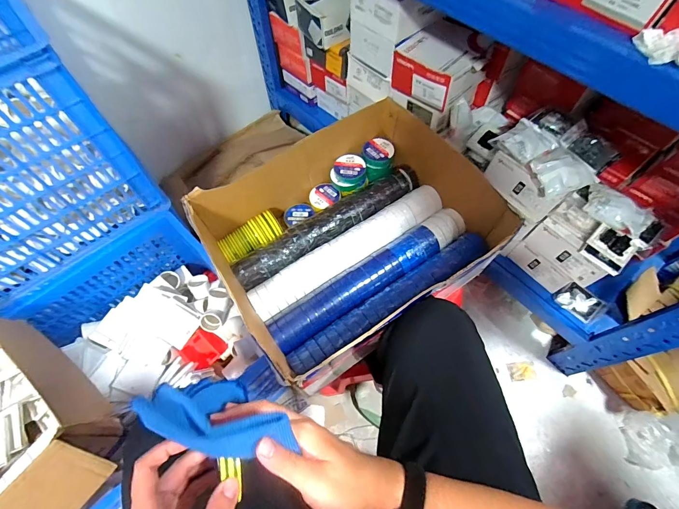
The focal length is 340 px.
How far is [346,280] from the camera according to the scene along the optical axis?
1.988 ft

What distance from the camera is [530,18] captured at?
559 millimetres

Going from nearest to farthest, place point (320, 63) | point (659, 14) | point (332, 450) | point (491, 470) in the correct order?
point (332, 450) → point (491, 470) → point (659, 14) → point (320, 63)

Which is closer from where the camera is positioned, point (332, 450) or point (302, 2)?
point (332, 450)

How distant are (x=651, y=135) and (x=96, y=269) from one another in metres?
1.32

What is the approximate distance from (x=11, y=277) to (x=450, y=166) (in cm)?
91.6

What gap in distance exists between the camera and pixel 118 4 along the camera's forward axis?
86.6 centimetres

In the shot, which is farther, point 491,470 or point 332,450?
point 491,470

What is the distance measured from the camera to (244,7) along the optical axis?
1.06 m

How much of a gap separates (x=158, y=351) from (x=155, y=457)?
640mm

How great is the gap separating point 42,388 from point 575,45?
3.367 feet

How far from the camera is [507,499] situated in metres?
0.31

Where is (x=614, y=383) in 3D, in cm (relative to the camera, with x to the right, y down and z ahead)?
(76.9, 36.2, 94.6)

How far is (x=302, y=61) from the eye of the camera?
1109mm

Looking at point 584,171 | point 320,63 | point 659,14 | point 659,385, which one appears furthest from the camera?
point 320,63

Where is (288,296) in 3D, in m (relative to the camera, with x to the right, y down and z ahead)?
(-0.091, 0.075, 0.606)

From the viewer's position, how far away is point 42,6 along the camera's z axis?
758 mm

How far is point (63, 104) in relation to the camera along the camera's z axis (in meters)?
0.55

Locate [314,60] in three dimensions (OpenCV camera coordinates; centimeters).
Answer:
(-8.1, -61.7, 107.5)

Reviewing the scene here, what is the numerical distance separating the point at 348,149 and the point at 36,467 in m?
0.74

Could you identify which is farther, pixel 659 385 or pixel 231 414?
pixel 659 385

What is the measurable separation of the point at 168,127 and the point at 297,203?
745mm

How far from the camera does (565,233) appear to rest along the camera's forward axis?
2.569 feet
